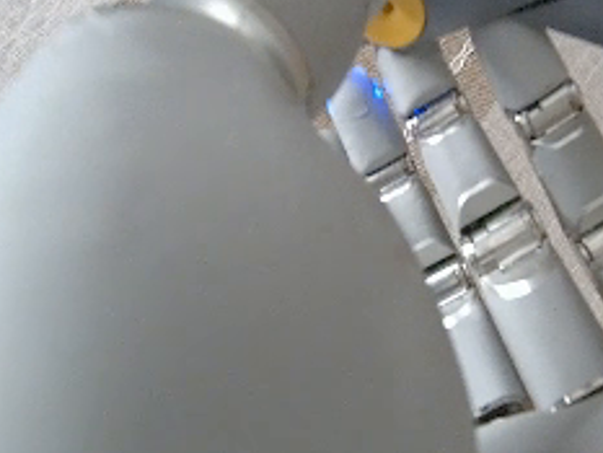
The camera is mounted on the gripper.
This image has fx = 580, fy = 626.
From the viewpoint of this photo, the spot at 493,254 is 4.1 in away.
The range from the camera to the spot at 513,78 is 4.3 in.
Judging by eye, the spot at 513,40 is 4.3 in from the camera.
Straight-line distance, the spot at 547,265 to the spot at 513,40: 1.6 in.
